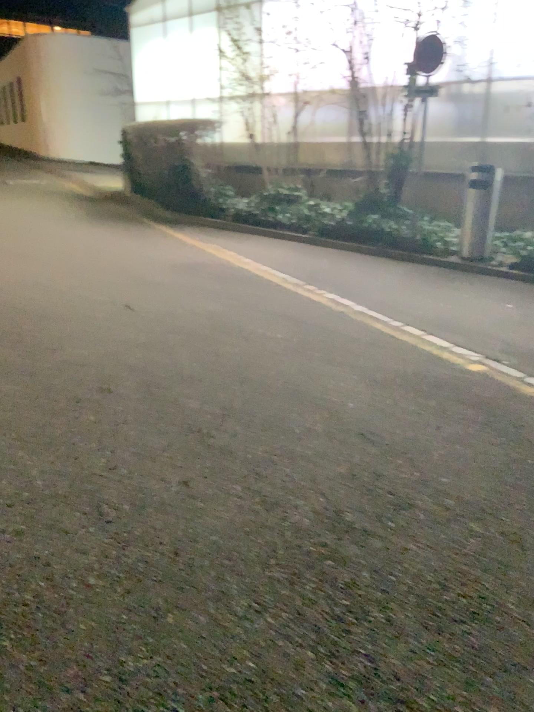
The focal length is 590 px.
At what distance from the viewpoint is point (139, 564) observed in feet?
6.90

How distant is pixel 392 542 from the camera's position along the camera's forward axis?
227cm

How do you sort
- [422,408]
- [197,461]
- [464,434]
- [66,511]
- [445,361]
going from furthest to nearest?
[445,361]
[422,408]
[464,434]
[197,461]
[66,511]

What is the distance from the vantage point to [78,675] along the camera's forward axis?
5.47 feet

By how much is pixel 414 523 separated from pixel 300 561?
0.54 meters

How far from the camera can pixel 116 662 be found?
5.63 ft

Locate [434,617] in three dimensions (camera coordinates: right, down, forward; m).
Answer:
(0.54, 0.87, 1.92)

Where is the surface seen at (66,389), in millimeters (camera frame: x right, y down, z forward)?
(-1161, 240, 3455)

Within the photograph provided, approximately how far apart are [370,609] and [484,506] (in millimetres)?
841

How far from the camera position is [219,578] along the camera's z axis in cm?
205

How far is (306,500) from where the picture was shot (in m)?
2.51

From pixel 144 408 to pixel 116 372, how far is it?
0.55m

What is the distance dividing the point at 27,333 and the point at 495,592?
3.50 m

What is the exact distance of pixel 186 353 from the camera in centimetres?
406

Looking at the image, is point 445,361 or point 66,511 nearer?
point 66,511

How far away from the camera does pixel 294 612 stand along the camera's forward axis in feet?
6.28

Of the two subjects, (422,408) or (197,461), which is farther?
(422,408)

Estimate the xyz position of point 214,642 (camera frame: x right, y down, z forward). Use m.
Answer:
(-0.16, 0.89, 1.79)

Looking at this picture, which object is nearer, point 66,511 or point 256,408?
point 66,511

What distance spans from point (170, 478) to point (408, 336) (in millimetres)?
2598

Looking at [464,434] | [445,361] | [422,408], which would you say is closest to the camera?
[464,434]

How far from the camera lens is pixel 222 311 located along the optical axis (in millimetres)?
4926

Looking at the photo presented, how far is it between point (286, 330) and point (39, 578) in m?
2.87
